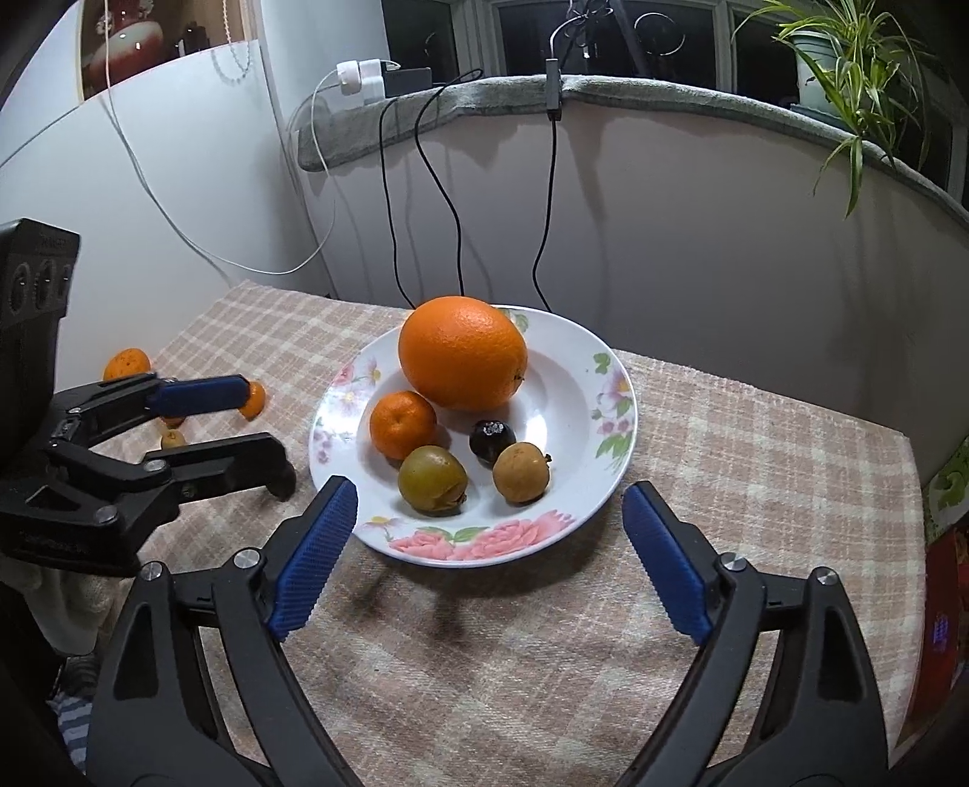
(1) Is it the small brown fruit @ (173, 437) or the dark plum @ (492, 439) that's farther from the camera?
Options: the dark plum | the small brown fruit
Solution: the small brown fruit
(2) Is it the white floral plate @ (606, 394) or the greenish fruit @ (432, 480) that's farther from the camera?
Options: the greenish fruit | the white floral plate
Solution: the white floral plate
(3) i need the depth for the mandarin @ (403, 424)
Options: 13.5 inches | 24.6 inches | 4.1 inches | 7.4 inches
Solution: 7.4 inches
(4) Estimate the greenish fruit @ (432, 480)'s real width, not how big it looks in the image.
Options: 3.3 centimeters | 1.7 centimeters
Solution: 3.3 centimeters
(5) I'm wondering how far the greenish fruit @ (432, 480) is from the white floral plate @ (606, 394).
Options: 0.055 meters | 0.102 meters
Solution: 0.102 meters
